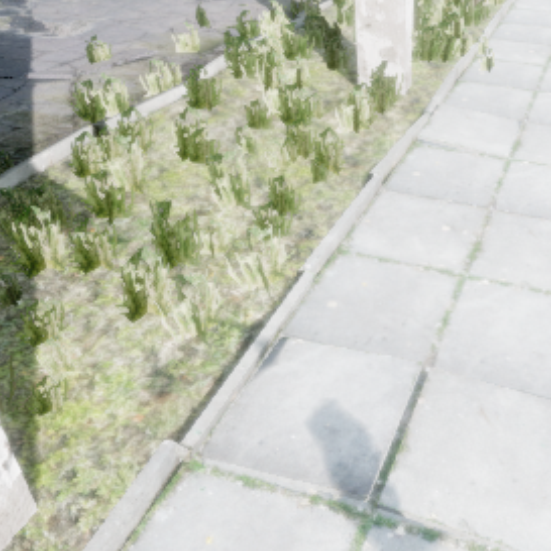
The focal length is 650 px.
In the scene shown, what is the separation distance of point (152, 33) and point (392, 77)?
4364 mm

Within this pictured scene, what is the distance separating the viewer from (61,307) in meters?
4.49

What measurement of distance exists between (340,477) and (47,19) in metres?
9.62

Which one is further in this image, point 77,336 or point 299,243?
point 299,243

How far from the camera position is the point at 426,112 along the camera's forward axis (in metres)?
6.63

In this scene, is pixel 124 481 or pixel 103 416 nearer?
pixel 124 481

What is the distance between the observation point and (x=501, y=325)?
13.5ft

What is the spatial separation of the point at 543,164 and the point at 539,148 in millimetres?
361

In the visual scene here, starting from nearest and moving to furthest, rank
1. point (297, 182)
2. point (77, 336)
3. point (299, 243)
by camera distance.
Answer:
1. point (77, 336)
2. point (299, 243)
3. point (297, 182)

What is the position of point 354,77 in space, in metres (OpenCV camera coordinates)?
(1.01, -2.52, 7.97)

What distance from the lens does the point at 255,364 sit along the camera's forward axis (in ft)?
13.3

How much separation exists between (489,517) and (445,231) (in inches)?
99.2

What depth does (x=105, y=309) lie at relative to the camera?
4692mm

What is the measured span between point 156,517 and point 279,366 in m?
1.06

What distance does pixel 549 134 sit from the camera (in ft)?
20.8

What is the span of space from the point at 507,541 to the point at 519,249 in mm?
2435

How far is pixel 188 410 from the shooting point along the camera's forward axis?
3.89m

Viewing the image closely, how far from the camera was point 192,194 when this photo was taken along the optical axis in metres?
5.85

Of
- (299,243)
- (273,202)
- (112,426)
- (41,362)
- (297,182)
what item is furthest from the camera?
(297,182)

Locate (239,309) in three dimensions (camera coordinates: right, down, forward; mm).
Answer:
(-200, 209, 4543)

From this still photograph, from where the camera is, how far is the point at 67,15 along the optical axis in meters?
10.8

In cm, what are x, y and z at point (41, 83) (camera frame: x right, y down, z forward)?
(-268, -233, 829)

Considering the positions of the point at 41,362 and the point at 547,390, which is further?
the point at 41,362
